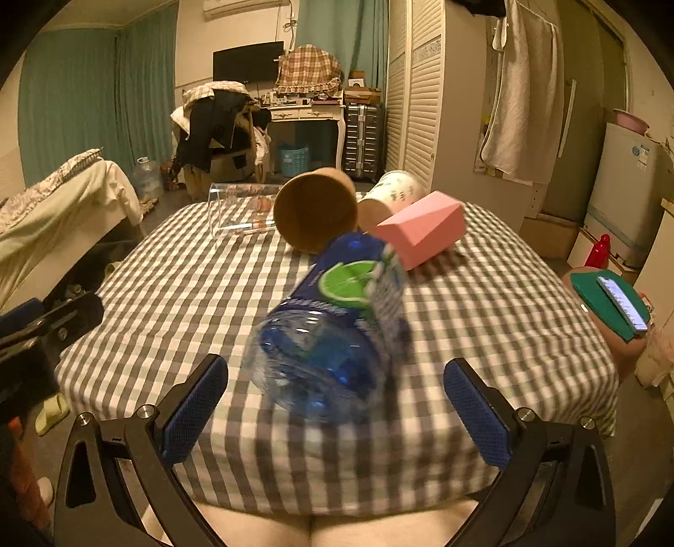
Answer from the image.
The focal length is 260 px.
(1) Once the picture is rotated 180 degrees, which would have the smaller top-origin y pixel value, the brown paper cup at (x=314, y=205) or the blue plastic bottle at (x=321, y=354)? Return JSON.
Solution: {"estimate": "the blue plastic bottle"}
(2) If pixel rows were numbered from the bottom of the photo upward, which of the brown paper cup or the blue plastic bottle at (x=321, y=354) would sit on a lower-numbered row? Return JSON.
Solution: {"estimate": "the blue plastic bottle"}
